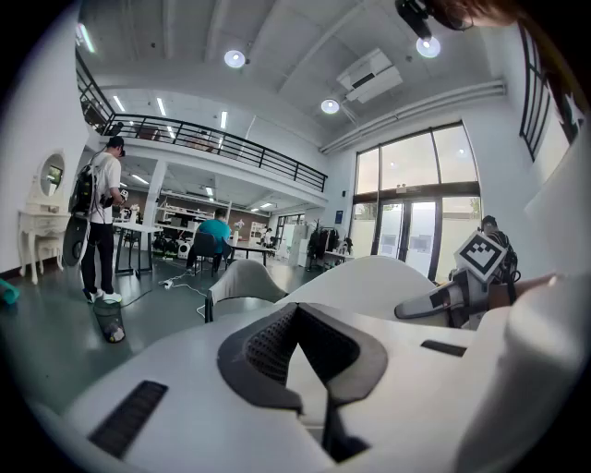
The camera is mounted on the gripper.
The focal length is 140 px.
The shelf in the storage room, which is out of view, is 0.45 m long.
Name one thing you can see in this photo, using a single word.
Mirror
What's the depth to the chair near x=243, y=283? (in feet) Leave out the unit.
3.0
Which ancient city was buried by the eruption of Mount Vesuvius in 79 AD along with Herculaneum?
Pompeii was buried along with Herculaneum by that eruption.
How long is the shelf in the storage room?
The shelf in the storage room is 0.45 m long.
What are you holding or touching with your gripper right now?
My gripper doesn't appear to be holding anything.
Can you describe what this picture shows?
It is a fisheye view of a bright, high-ceilinged room with a balcony, tall glass doors, tables and chairs, where one person stands and another sits with their back to the camera.
